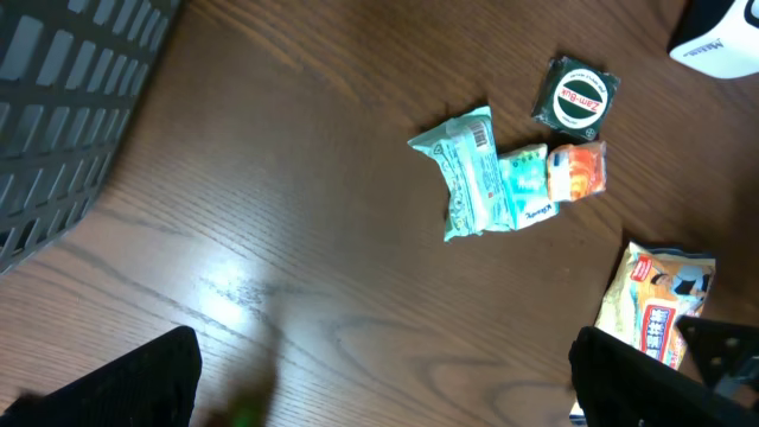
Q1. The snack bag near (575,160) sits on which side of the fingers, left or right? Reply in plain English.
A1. To bring the tool in line with the snack bag near (575,160), nudge it right.

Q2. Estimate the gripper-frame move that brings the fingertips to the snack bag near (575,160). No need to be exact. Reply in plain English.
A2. Measured from the fingertips in the gripper frame, the snack bag near (575,160) lies 0.18 m to the right, 0.04 m down and 0.27 m forward.

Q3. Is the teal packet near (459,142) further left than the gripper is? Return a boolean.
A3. False

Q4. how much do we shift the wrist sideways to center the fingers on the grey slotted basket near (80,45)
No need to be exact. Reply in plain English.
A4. The lateral move that lines the hand up with the grey slotted basket is 0.16 m to the left.

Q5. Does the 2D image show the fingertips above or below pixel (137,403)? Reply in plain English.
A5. In the 2D image, the fingertips are above pixel (137,403).

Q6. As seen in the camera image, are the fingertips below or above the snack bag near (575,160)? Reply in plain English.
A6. The fingertips appear below the snack bag near (575,160) in the camera image.

